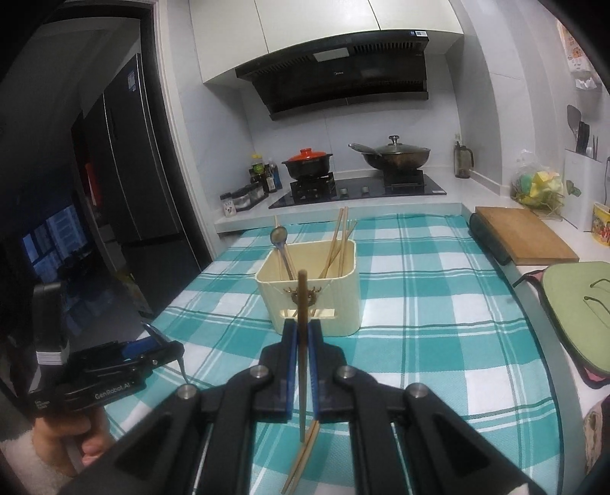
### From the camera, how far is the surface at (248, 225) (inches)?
~38.4 in

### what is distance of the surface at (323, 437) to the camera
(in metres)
~0.237 m

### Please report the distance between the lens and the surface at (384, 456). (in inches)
~1.7 in

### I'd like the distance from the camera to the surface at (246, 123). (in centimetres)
~126.4 cm

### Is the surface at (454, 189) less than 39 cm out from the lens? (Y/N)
N

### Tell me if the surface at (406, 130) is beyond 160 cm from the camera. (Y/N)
N

